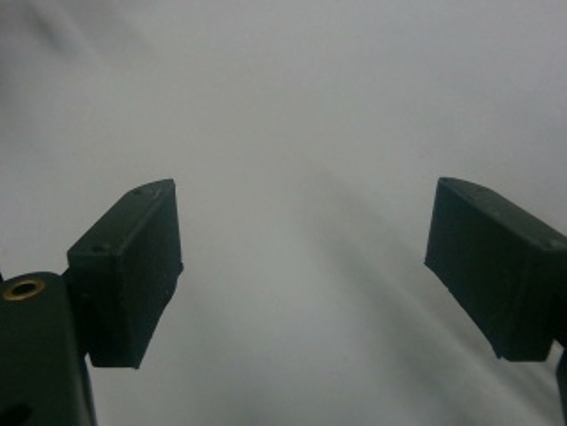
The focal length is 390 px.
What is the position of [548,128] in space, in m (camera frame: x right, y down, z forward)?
(0.111, -0.035, 0.162)

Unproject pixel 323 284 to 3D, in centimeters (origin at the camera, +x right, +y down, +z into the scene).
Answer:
(1.6, 3.0, 15.9)

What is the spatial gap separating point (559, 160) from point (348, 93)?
0.097m

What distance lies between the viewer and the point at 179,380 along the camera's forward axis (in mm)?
158

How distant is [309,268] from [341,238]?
19 mm

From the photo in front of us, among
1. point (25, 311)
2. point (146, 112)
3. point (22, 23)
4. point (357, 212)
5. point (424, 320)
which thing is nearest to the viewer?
point (25, 311)

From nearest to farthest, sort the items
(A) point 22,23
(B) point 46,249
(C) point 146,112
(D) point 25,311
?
(D) point 25,311, (B) point 46,249, (C) point 146,112, (A) point 22,23

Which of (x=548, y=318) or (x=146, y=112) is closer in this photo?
(x=548, y=318)

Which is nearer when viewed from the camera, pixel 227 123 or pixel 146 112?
pixel 227 123

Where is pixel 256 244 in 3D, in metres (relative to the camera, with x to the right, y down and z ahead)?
(-0.012, 0.014, 0.174)

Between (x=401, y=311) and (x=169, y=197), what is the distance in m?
0.099

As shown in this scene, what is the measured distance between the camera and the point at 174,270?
0.328 ft

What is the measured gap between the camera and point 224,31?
242mm

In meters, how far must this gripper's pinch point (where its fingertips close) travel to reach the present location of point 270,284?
0.059

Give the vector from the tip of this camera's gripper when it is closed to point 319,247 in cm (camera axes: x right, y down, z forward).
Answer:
(0.8, 0.8, 5.4)

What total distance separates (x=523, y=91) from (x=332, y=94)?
87 millimetres

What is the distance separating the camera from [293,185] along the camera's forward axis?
18.2 cm

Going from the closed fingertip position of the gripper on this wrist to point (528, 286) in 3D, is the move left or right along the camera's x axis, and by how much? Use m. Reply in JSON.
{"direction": "right", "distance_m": 0.039}

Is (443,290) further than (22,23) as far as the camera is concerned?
No

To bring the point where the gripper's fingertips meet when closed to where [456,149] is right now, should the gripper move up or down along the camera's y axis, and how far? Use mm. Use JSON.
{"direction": "up", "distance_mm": 34}

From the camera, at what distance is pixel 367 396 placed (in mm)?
138

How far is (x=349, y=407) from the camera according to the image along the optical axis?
0.452 feet

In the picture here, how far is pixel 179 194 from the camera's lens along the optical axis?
0.648 feet

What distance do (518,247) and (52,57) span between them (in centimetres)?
32.3

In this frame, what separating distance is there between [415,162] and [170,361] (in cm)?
13.6

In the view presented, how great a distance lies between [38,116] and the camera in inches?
10.07

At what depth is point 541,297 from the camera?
73 mm
